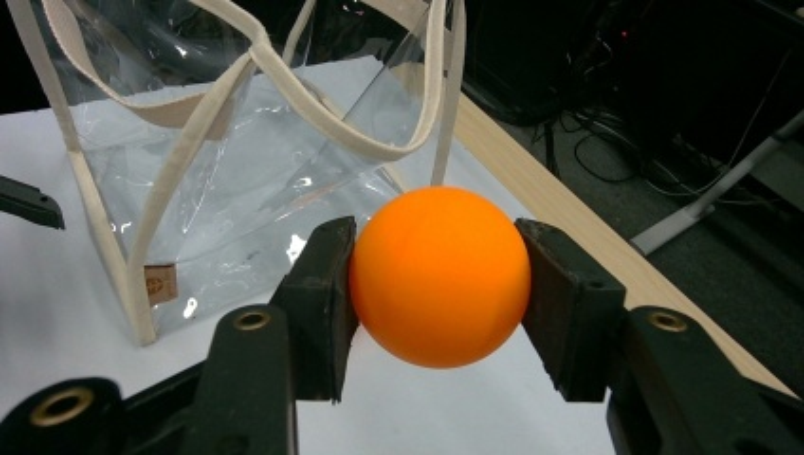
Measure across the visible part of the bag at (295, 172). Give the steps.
True size: about 30.9 cm
Endpoints: (74, 172), (442, 172)
Apparent size = 442 - 74 = 368 px
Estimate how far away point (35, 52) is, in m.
0.273
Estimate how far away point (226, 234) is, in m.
0.338
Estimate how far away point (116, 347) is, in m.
0.268
